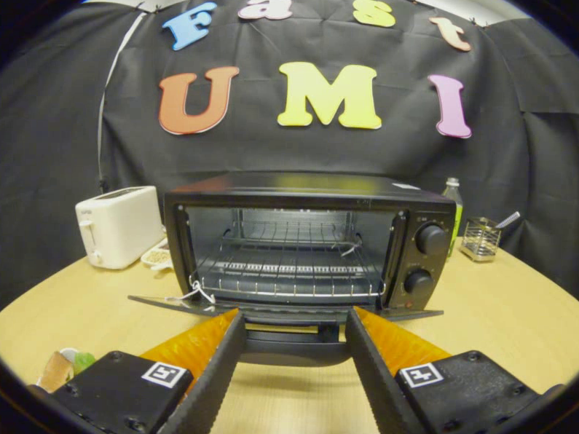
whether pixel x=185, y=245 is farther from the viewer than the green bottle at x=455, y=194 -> no
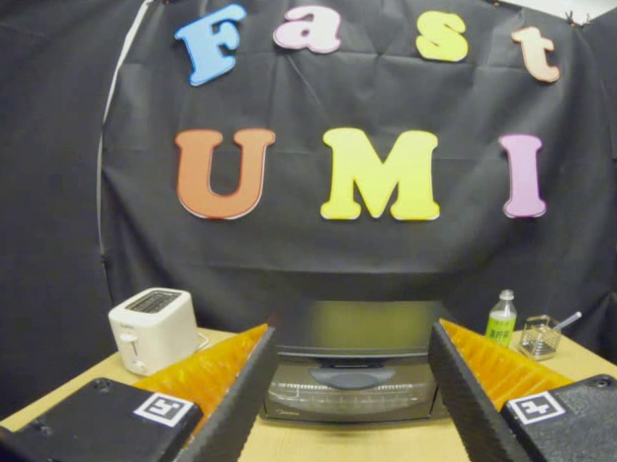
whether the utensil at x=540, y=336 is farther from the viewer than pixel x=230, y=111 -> no
